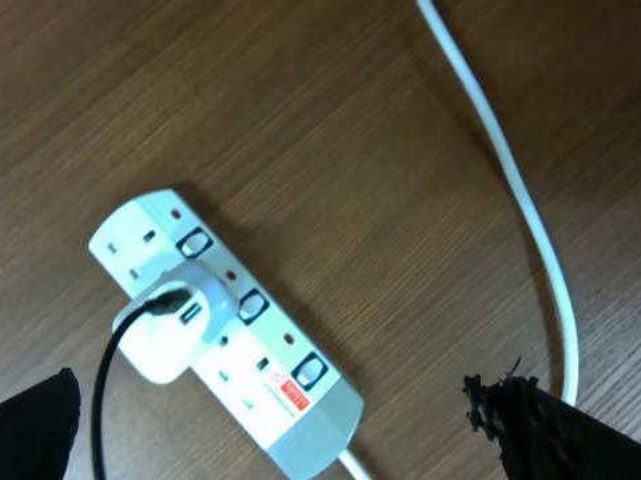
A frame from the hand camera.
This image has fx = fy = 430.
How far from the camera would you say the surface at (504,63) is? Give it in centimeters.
31 centimeters
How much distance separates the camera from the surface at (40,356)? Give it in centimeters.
29 centimeters
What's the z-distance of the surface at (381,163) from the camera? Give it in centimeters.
30 centimeters
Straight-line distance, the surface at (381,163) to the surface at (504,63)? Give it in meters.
0.11 meters
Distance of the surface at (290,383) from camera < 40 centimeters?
yes
